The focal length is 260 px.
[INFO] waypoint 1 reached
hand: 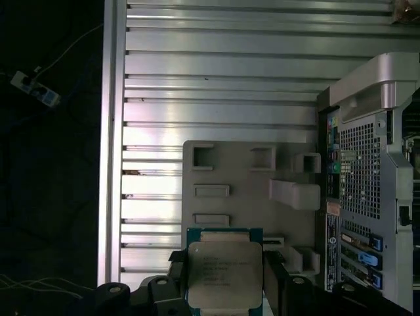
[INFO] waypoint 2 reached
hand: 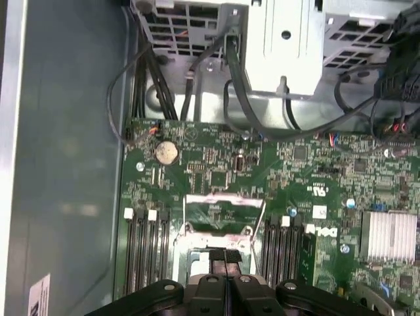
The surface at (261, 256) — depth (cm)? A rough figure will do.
24 centimetres.
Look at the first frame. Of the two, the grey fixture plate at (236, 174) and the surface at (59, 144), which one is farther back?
The surface at (59, 144).
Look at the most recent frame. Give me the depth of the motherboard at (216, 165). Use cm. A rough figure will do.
24 centimetres.
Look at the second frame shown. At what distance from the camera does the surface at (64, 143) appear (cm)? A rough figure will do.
14 centimetres.
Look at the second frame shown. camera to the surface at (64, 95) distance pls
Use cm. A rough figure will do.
14 centimetres.
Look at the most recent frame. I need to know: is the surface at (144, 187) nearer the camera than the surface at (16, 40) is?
No.
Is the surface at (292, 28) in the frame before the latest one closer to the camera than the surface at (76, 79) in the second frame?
No.
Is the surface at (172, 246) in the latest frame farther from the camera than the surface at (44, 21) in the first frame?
No.
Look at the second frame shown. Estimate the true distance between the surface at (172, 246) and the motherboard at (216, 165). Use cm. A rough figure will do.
9 centimetres.
